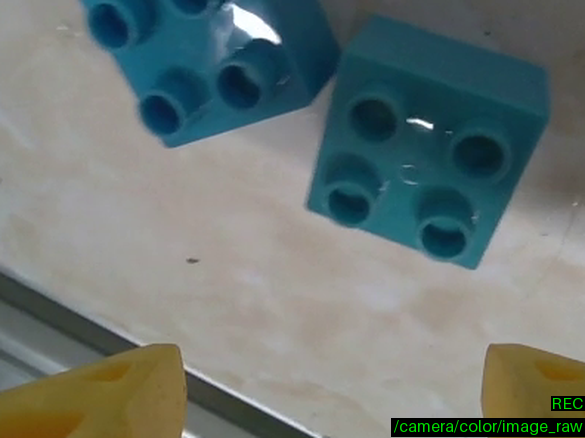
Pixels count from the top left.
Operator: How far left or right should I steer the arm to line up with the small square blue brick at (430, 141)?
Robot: For the small square blue brick at (430, 141): 15 mm to the right.
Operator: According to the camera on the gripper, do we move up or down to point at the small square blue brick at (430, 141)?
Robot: That's a move up.
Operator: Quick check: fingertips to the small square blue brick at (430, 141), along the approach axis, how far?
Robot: Close to 11 mm.
